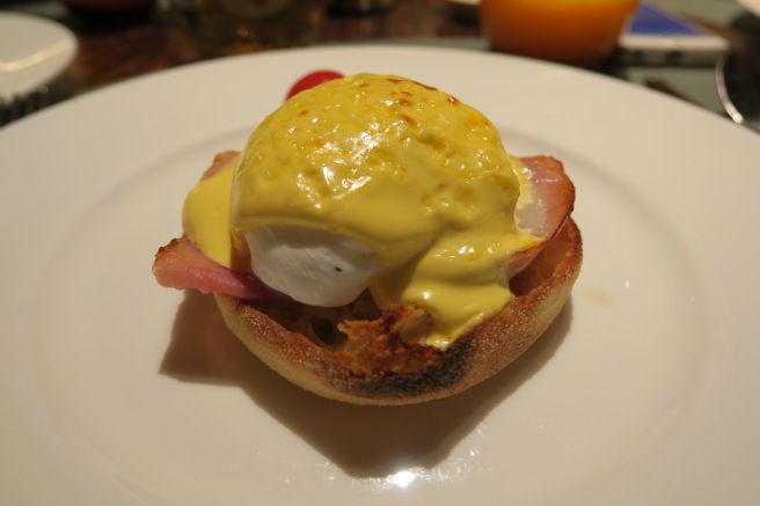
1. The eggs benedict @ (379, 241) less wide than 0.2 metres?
yes
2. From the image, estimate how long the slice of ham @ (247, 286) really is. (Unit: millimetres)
110 millimetres
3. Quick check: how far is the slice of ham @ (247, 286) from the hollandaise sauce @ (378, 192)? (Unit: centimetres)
4.4 centimetres
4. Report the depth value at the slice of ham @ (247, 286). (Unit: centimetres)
21.3 centimetres
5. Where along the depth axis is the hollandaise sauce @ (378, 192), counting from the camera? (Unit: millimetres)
194 millimetres
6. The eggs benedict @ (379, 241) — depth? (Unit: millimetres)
192 millimetres
